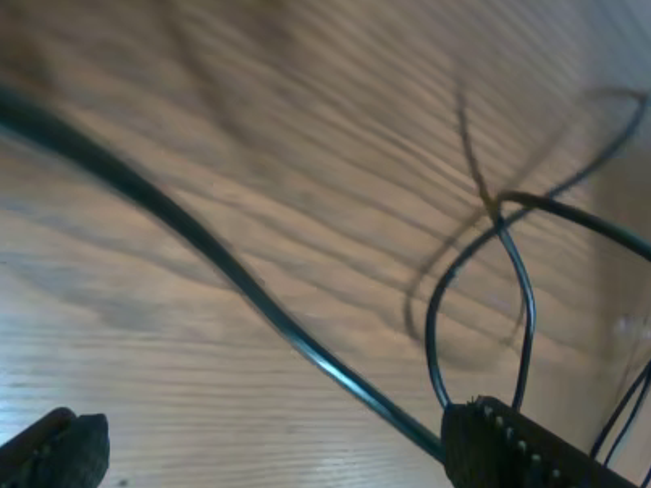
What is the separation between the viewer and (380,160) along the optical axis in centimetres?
21.2

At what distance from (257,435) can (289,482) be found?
0.037m

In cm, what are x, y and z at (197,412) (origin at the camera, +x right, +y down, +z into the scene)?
(-4.6, 6.1, 18.6)

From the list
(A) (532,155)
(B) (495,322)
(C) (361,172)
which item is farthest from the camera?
(B) (495,322)

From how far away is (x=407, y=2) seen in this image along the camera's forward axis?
0.654 feet

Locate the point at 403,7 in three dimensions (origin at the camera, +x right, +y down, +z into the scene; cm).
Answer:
(2.8, -8.8, 19.8)

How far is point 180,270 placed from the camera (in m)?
0.166

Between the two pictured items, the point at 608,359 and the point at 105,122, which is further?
the point at 608,359

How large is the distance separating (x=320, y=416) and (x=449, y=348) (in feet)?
0.285

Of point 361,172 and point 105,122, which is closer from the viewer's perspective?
point 105,122

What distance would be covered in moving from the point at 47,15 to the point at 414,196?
0.156 meters

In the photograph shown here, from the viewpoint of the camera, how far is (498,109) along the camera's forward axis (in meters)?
0.253

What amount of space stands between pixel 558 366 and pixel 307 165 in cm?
27.3

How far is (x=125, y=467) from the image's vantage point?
0.172 metres

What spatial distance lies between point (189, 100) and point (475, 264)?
0.177 metres

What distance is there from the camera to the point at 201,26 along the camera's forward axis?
0.150 metres

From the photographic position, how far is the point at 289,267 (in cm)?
19.6

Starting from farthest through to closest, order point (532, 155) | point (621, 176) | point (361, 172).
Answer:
point (621, 176) > point (532, 155) > point (361, 172)

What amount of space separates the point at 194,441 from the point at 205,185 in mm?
96

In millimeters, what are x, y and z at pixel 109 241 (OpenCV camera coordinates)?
(-64, -1, 148)

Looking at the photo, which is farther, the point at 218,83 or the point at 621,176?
the point at 621,176

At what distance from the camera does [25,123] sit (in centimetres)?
12.6

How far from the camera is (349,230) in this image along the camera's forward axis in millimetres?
211
